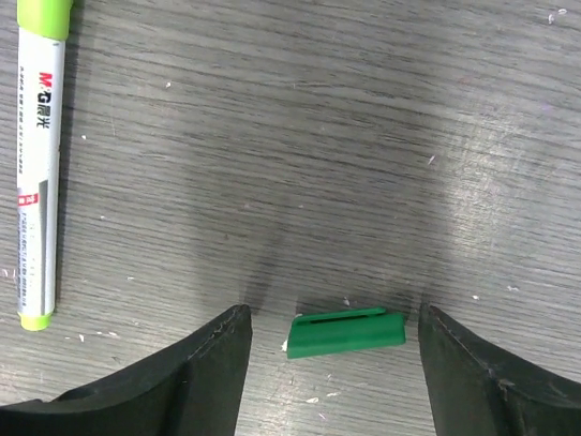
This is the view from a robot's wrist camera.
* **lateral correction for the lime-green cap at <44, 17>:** left
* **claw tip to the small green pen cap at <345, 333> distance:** 0.4 inches
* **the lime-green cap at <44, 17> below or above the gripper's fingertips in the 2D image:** above
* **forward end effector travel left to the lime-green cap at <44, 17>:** 1.3 inches
